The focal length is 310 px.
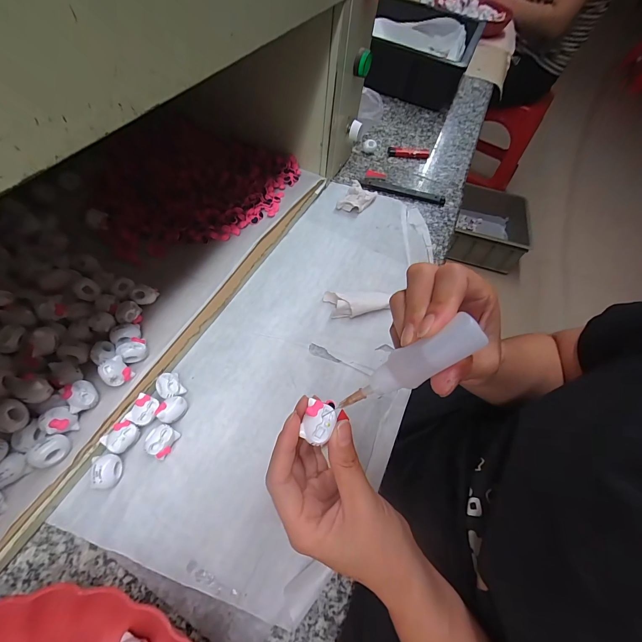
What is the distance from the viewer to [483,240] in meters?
1.656

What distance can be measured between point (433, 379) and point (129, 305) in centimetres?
30.6

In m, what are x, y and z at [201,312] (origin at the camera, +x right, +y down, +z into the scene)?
(-0.130, -0.009, 0.330)

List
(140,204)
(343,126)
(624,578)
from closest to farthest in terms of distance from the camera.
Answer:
(624,578)
(140,204)
(343,126)

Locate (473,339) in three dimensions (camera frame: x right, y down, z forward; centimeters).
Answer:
(7.5, 0.9, 15.0)

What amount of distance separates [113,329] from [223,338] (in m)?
0.104

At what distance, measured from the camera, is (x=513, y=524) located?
21.3 cm

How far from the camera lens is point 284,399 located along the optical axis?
1.009 ft

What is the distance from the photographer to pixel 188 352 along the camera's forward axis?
32.2 cm

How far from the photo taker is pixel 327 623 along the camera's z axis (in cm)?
22.9

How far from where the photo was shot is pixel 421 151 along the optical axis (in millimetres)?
627

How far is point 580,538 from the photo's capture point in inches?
7.10

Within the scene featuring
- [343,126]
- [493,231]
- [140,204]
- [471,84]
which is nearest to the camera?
[140,204]

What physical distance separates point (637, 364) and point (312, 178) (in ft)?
1.431

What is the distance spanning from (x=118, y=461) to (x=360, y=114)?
61.6 centimetres

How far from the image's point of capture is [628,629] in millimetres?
149

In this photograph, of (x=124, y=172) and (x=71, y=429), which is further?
(x=124, y=172)

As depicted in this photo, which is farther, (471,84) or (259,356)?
(471,84)

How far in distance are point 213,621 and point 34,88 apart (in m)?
0.331

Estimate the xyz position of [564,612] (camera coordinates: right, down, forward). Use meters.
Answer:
(0.135, 0.161, 0.169)

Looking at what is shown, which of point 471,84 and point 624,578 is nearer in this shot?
point 624,578

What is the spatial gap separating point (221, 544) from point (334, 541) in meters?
0.124

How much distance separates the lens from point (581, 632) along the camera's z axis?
0.159 meters
